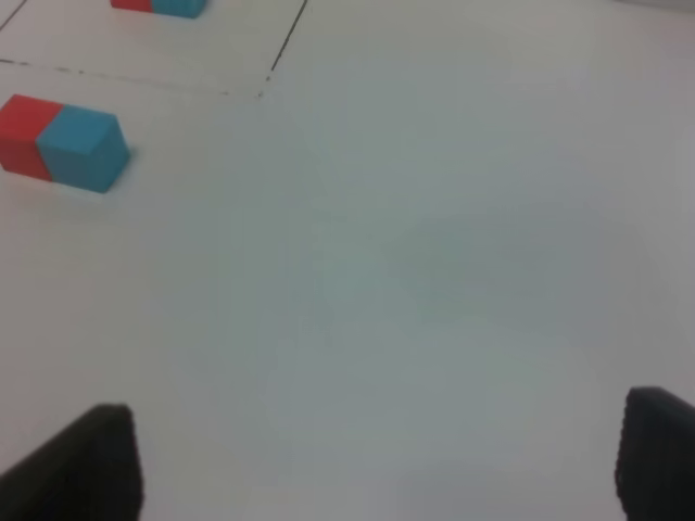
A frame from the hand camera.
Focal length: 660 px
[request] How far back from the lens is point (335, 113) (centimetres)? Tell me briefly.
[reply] Roughly 53.7 centimeters.
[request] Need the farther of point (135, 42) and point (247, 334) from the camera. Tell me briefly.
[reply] Looks like point (135, 42).
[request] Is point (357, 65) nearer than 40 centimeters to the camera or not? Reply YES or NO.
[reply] NO
